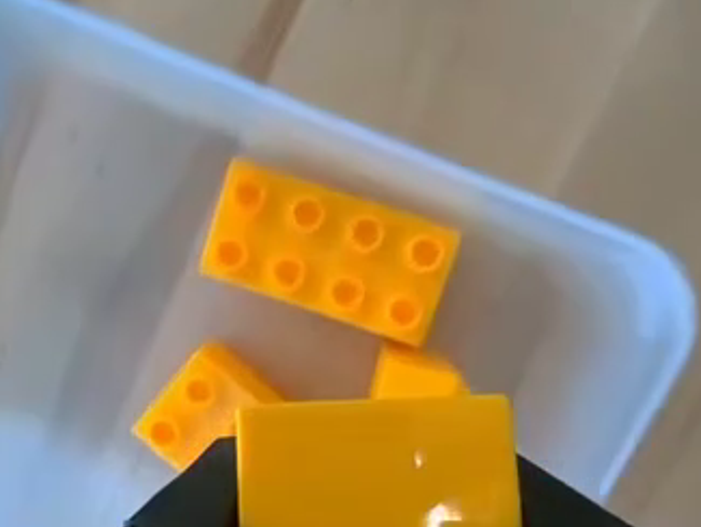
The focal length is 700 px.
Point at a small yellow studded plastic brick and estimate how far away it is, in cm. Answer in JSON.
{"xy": [378, 480], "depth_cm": 7.9}
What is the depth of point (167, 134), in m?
0.206
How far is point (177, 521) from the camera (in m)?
0.076
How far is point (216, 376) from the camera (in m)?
0.194
